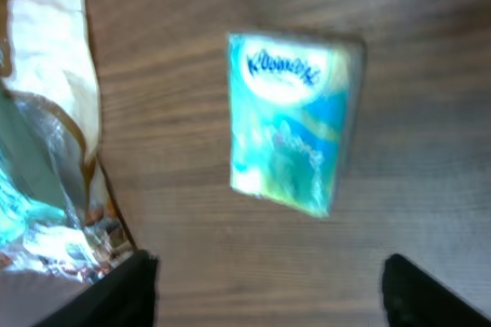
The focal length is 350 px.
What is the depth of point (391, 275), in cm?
8.5
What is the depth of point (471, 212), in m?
0.16
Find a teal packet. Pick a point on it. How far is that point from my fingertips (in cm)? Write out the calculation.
Where the fingertips would meet: pixel (277, 270), depth ~ 9.5 cm
Teal packet: pixel (295, 72), depth ~ 13.2 cm
Forward = object depth - fingertip depth = 13.2 - 9.5 = 3.7 cm
Right of the fingertips ~ 0.6 cm
Down from the fingertips ~ -6.1 cm
Distance = sqrt(forward**2 + right**2 + down**2) = sqrt(3.7**2 + 0.6**2 + (-6.1)**2) = 7.2 cm
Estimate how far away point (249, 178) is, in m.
0.16
